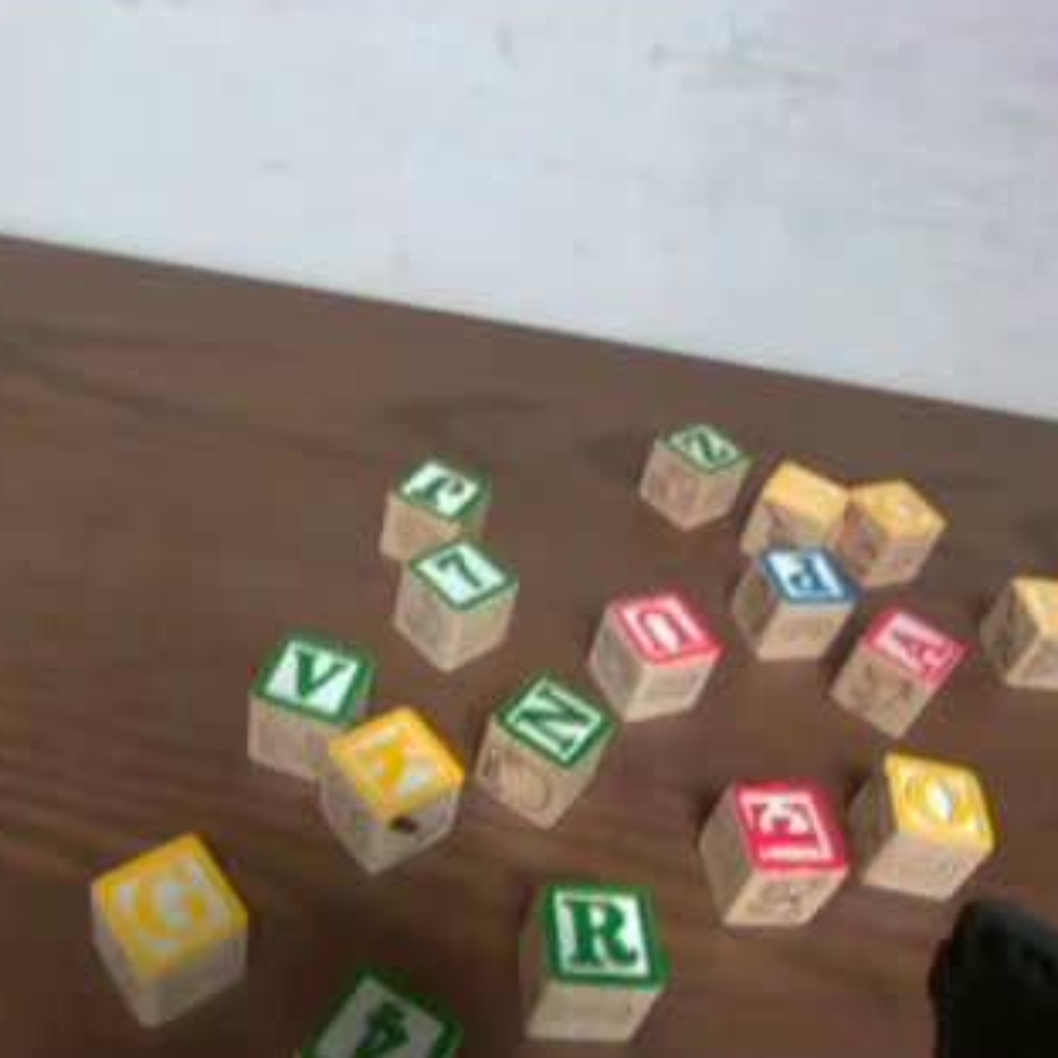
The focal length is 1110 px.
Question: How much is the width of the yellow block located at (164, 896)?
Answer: 1.2 inches.

